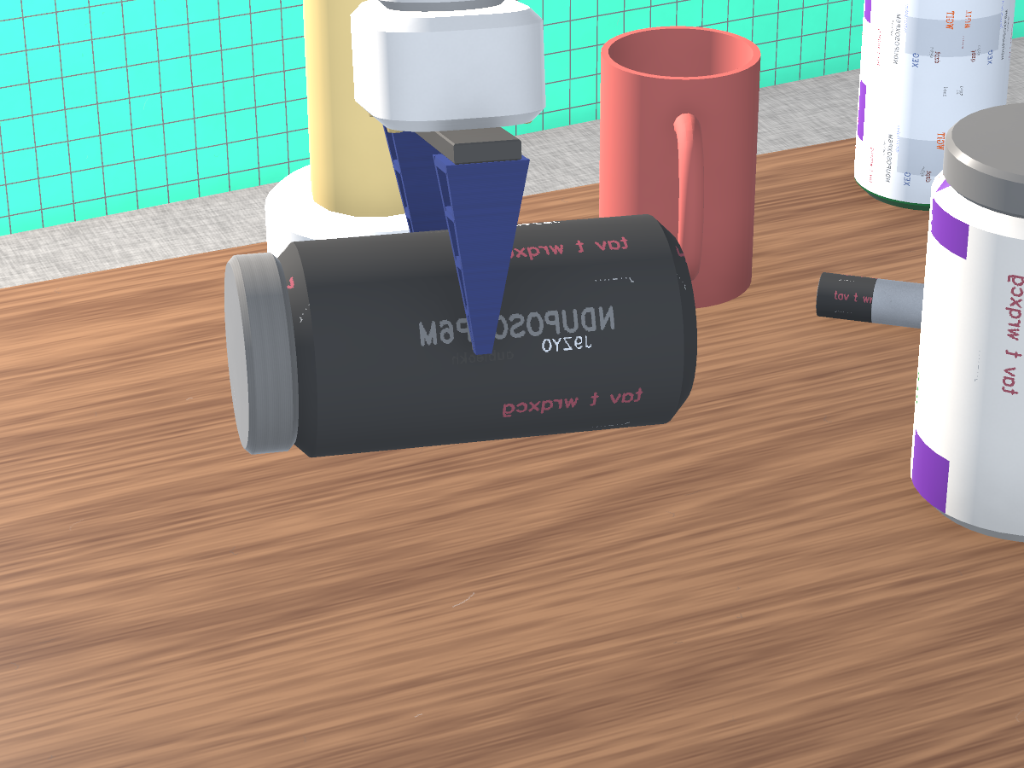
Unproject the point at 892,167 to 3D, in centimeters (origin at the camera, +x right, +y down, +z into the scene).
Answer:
(17.0, -9.7, 113.1)

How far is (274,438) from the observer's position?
0.761m

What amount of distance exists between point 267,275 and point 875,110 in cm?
44.8

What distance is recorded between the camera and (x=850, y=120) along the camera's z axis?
3.607 meters

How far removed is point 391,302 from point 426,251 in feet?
0.076

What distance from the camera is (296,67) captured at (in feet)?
11.012

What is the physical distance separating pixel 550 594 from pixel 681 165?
0.216 m

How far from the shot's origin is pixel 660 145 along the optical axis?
101.5 cm

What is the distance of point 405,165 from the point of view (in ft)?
2.656

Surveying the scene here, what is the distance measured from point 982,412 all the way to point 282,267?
0.250 m

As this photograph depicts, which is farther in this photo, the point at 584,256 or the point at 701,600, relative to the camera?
the point at 701,600

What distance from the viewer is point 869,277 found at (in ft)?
3.381

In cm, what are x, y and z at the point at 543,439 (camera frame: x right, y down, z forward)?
(1.2, 2.1, 94.6)

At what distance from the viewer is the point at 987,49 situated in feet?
3.623

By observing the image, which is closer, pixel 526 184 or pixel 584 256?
pixel 584 256

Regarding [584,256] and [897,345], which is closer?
[584,256]

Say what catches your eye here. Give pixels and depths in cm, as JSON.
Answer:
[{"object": "mug", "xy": [684, 145], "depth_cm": 98.7}]

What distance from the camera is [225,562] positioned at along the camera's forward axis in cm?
86.7
